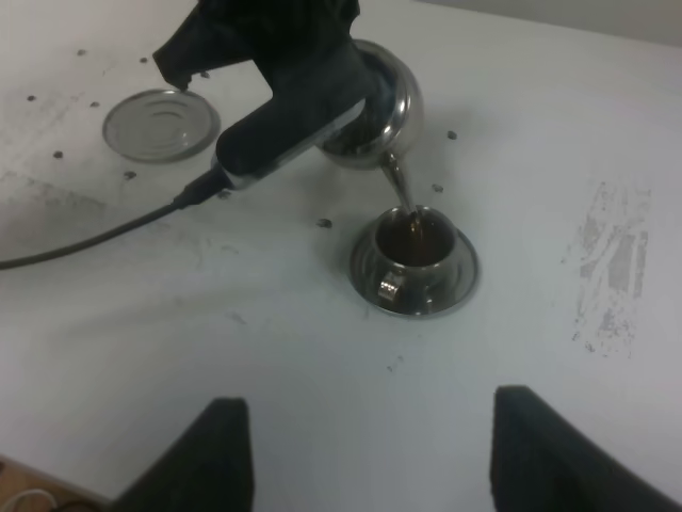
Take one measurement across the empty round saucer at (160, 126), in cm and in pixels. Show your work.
Actual size ≈ 10.2 cm
Opposite edges: (102, 126), (220, 126)
Size in pixels = 220 - 102 = 118 px
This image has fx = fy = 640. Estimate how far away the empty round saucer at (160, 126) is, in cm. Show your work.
Depth = focal length × actual size / size in pixels = 640 × 10.2 / 118 = 55.3 cm
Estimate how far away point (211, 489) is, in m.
0.092
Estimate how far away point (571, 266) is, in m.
0.467
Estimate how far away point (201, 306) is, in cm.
44.7
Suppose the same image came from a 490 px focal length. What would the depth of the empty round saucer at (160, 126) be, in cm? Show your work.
Depth = focal length × actual size / size in pixels = 490 × 10.2 / 118 = 42.4 cm
